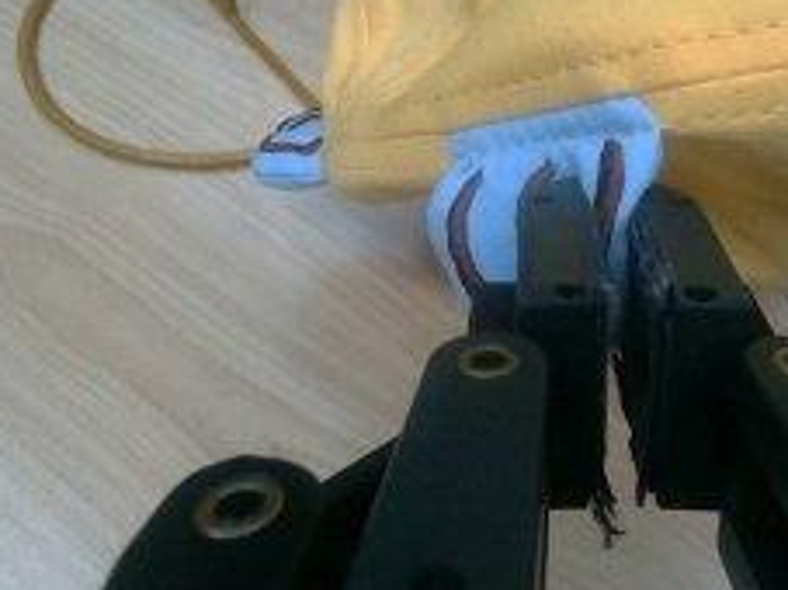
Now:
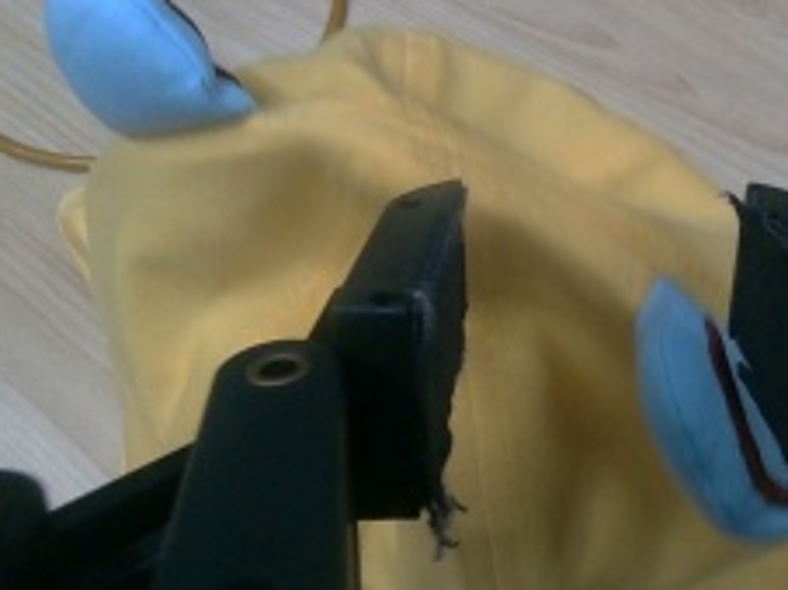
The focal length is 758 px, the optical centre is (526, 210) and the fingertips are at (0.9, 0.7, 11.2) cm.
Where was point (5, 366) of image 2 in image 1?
[105, 353]
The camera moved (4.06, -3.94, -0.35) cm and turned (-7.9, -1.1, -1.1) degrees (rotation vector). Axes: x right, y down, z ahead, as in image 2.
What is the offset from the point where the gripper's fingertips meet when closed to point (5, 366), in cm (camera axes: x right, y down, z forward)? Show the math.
Match in image 1: (105, 353)
Lens distortion: small
Without the rotation = (105, 353) rotated by (7.9, 1.1, 1.1) degrees = (129, 238)
Parallax in y = 238 − 366 = -128 px
Pixels from centre = 238 − 210 = 28 px
Depth = (focal length × move down − pixels from centre × move ahead) / parallax = (758 × (-3.94) − 28 × (-0.35)) / (-128) = (-2986.52 − (-9.8)) / (-128) = -2976.72 / (-128) = 23.3 cm
Right of the camera ≈ -16.2 cm
Down from the camera ≈ 4.8 cm
From the fingertips = (right, down, depth) − fingertips = (-16.2, 4.8, 23.3) − (0.9, 0.7, 11.2) = (-17.1, 4.1, 12.1) cm
Would the fingertips close on that exact spot? no
